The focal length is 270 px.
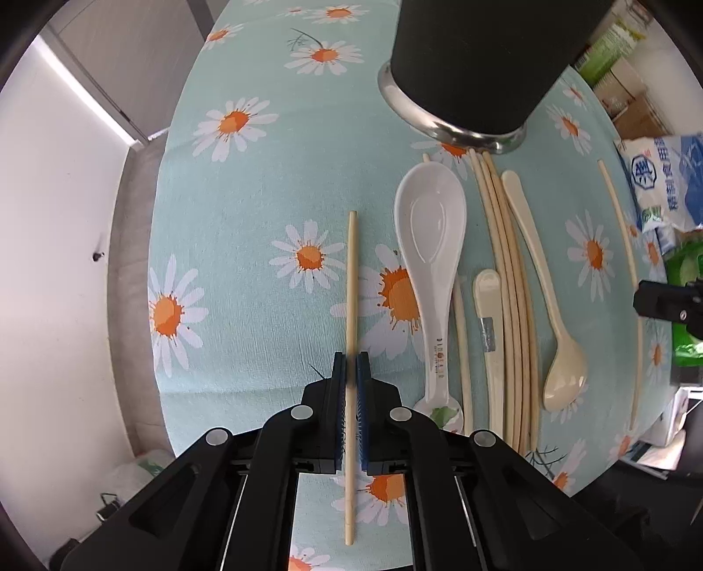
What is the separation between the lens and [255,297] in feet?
0.43

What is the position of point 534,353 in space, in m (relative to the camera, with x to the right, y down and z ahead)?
(0.104, 0.034, 0.128)

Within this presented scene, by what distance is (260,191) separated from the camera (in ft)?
0.46

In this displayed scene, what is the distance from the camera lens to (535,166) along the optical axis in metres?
0.15

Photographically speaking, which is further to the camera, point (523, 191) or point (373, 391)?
point (523, 191)

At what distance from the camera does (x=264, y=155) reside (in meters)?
0.14

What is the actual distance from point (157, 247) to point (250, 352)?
9.1cm

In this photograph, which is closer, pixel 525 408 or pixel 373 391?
pixel 373 391

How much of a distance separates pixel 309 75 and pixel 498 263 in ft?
0.61

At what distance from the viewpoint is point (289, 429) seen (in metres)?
0.07

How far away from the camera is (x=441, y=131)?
5.63 inches

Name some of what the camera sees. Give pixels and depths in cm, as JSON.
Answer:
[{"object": "thin chopstick", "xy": [350, 281], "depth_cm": 13.3}, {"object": "daisy tablecloth", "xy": [246, 185], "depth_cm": 14.0}, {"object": "white spoon", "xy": [433, 246], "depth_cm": 12.6}]

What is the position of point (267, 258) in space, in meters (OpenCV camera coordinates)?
(-0.044, -0.018, 0.135)

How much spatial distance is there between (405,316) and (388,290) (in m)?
0.02

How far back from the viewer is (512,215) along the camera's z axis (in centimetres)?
14.2

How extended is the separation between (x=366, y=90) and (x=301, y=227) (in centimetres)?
11.5

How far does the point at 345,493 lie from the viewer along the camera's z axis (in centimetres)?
12.0

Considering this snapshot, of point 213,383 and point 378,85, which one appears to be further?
point 378,85
